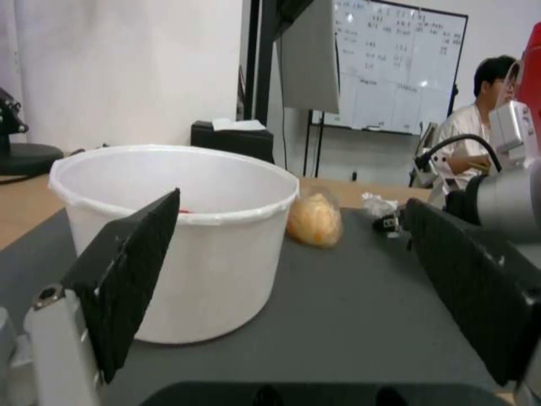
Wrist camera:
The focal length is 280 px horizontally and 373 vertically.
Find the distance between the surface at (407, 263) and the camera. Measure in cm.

40.7 centimetres.

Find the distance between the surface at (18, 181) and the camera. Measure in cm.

47.7 centimetres.

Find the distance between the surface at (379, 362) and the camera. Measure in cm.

24.1 centimetres.

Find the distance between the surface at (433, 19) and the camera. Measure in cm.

266.6 centimetres.

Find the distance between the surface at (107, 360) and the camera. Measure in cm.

7.6 centimetres.

